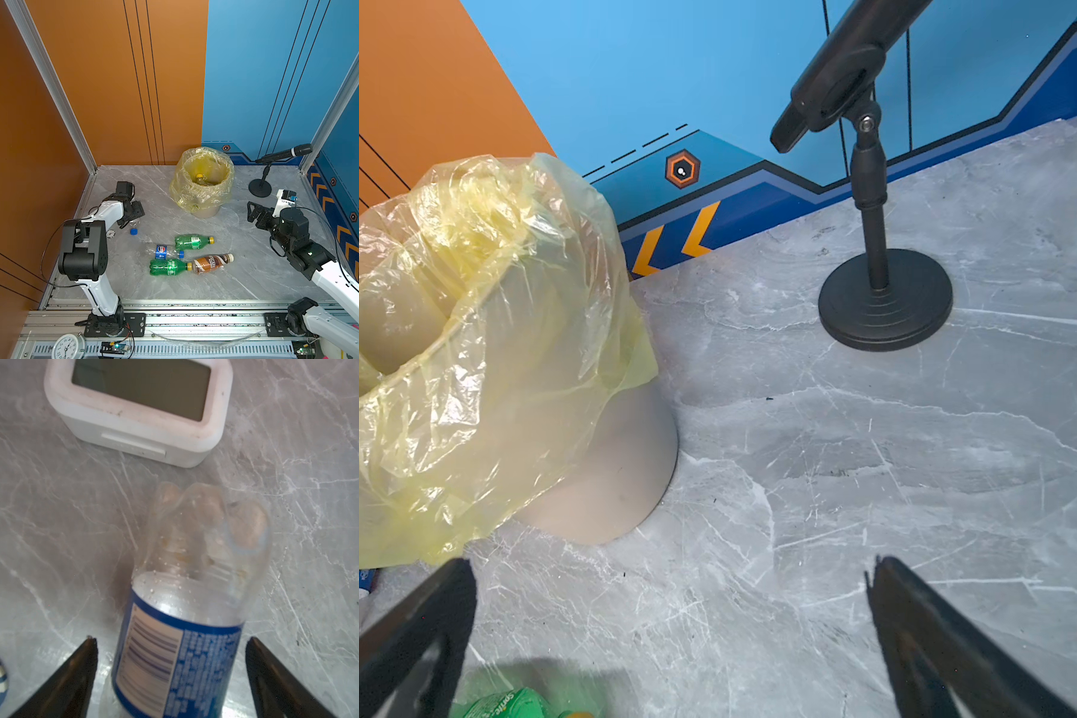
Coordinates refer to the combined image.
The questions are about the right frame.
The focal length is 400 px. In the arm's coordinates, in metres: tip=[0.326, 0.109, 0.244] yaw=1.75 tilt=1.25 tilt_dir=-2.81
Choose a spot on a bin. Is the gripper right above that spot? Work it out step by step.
Bin: at (421, 423)
Going straight down, the gripper lands at: (831, 681)
Offset right in the picture ≈ -0.124 m
Offset up in the picture ≈ 0.076 m
Picture right, in the arm's axes = (cos(yaw), sin(yaw)) = (cos(1.75), sin(1.75)) = (-0.178, 0.984)
Picture up, in the arm's axes = (-sin(yaw), cos(yaw)) = (-0.984, -0.178)
Move = offset right · picture right + offset up · picture up = -0.124 · (-0.178, 0.984) + 0.076 · (-0.984, -0.178) = (-0.053, -0.136) m
New position = tip + move = (0.326, 0.109) + (-0.053, -0.136) = (0.273, -0.027) m
Distance to move = √((-0.053)² + (-0.136)²) = 0.146 m
Lined up (within 0.02 m)? 0.146 ≥ 0.02, so no
